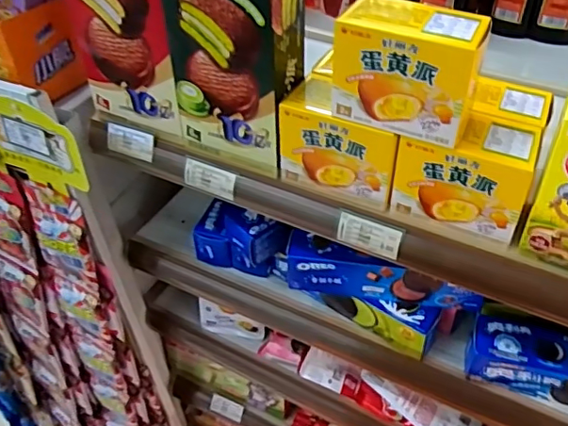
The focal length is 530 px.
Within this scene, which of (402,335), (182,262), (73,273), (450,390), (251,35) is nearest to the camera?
(251,35)

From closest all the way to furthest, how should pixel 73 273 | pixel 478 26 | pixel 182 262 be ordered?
pixel 478 26
pixel 73 273
pixel 182 262

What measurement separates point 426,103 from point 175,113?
25.5 cm

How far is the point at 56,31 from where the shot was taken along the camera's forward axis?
60.1cm

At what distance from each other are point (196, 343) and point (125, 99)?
0.479m

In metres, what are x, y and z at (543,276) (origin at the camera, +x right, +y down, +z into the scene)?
(0.236, 0.056, 0.471)

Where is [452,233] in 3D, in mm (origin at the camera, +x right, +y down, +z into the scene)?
(149, 17, 459)

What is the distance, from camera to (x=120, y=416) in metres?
0.906

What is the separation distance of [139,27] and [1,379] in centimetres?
70.0

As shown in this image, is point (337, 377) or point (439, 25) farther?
point (337, 377)

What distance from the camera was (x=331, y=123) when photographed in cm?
44.1

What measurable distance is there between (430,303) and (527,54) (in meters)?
0.510

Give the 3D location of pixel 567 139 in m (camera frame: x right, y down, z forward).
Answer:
(0.201, -0.052, 0.355)

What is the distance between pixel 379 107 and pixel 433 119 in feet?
0.145

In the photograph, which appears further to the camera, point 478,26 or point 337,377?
point 337,377

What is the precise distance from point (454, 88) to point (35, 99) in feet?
1.315

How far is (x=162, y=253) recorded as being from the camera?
0.754 m

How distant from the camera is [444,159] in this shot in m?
0.414

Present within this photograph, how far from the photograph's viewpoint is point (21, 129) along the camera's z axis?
1.896 feet

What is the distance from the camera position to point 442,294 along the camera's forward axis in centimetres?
56.2

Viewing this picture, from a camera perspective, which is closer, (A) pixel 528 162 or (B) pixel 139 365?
(A) pixel 528 162

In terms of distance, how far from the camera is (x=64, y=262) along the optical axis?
67.5cm

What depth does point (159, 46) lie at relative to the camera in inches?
19.10
